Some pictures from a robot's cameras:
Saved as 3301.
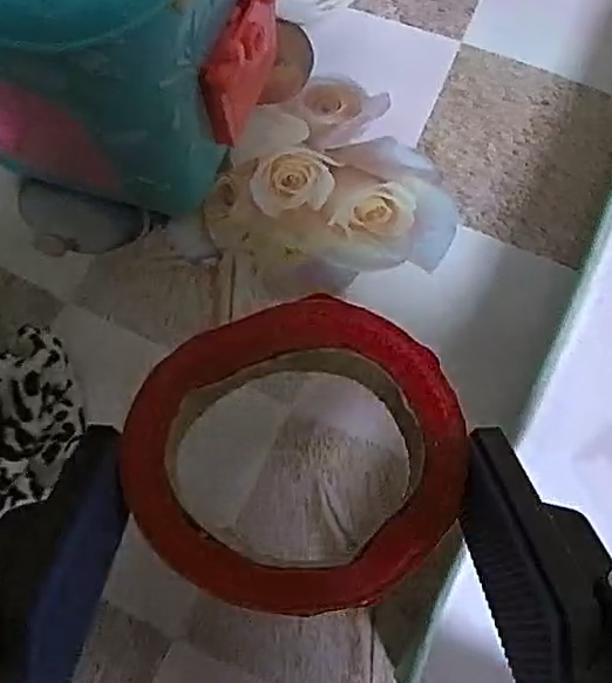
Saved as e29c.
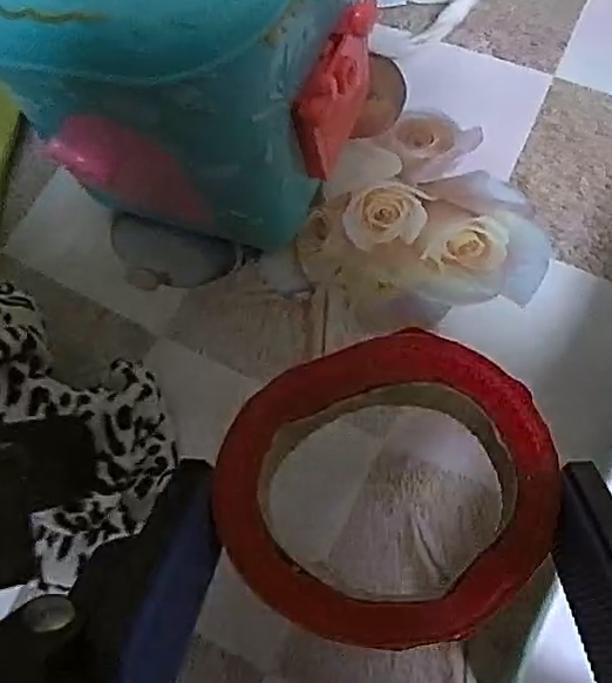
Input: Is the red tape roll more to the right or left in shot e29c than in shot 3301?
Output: right
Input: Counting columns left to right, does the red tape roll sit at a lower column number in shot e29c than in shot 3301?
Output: no
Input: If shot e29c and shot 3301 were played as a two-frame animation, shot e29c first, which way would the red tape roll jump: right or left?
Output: left
